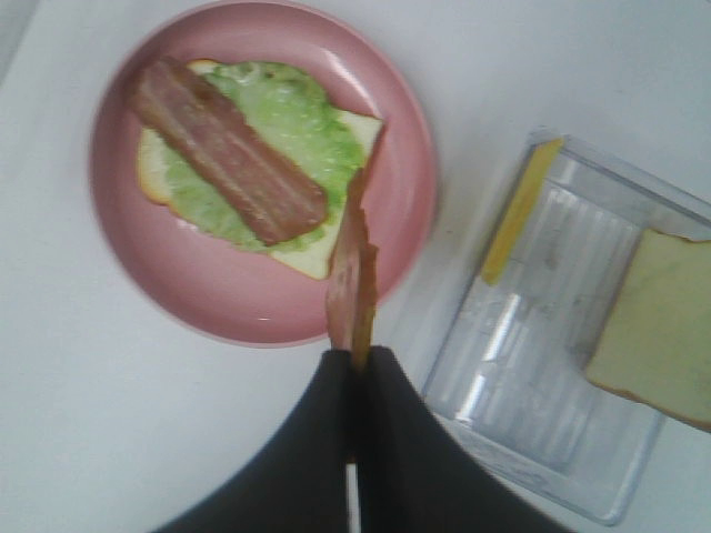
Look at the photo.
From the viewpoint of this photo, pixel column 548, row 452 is 14.5 inches away.
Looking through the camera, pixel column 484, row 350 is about 14.4 inches away.
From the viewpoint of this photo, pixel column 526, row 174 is 12.3 inches away.
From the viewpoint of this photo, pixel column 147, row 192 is 12.9 inches away.
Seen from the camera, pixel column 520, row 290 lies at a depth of 14.5 inches.
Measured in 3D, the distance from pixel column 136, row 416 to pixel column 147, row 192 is 5.6 inches.
